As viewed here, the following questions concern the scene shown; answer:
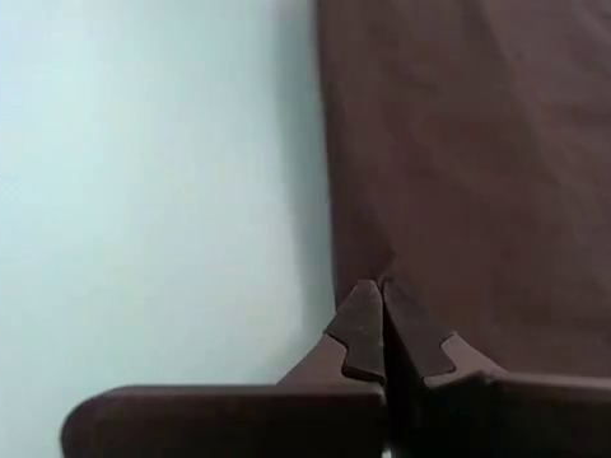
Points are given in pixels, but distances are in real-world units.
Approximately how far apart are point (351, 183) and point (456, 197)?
4.6cm

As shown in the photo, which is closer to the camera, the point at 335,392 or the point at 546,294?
the point at 335,392

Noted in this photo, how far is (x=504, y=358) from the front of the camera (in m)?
0.147

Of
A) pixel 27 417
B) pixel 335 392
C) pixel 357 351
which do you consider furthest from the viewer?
pixel 27 417

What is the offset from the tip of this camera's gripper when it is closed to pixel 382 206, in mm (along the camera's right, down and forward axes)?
(12, -28, 53)

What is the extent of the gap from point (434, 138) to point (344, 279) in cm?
7.8

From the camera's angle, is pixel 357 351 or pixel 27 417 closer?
pixel 357 351

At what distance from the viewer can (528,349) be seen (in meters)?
0.151

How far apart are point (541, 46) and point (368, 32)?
0.096m

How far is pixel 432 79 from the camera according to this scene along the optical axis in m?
0.192

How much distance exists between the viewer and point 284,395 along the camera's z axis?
35 millimetres

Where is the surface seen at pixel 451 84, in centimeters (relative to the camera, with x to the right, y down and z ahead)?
(7.0, -6.9, 19.2)

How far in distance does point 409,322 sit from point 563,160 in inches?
6.14

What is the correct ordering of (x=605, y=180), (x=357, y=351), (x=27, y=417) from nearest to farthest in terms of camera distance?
(x=357, y=351), (x=27, y=417), (x=605, y=180)

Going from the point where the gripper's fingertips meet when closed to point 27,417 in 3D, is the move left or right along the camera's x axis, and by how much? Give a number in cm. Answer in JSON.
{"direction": "left", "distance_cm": 10.5}

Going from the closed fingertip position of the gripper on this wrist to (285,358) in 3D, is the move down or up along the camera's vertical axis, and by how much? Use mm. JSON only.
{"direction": "down", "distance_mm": 29}

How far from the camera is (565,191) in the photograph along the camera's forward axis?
7.02 inches

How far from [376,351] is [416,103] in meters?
0.146

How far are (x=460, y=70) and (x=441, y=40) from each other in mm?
21

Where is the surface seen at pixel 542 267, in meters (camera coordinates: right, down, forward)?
(0.099, 0.016, 0.164)

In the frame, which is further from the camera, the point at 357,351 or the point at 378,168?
the point at 378,168

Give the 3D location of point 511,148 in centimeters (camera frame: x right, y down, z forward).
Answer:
(9.5, -3.7, 18.2)

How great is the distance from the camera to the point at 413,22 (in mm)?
206

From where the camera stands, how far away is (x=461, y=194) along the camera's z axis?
170 mm

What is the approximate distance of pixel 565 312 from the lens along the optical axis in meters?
0.159

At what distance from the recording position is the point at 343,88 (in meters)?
0.182

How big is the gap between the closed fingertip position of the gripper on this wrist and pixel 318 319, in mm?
55
